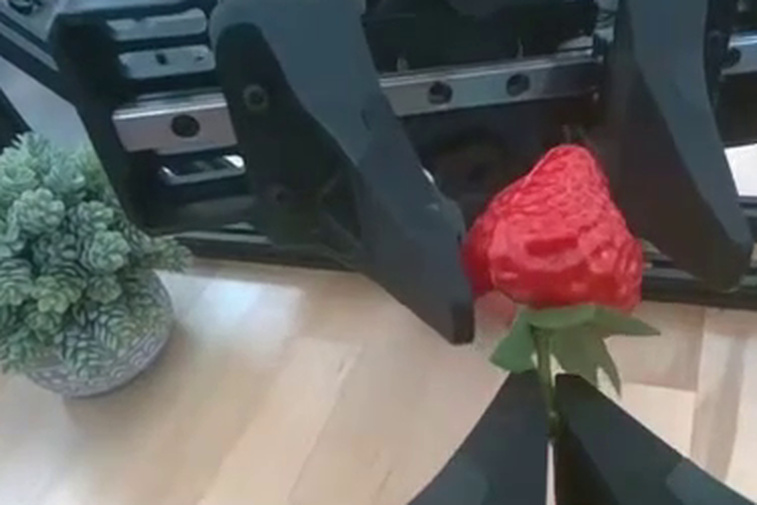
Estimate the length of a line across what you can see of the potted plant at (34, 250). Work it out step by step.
Physical size ≈ 12.1 cm
Opposite edges: (23, 374), (45, 139)
Size in the image = √((45 − 23)² + (374 − 139)²) = 236 px
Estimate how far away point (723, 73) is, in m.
0.183
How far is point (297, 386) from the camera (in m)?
0.378
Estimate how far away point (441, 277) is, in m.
0.109
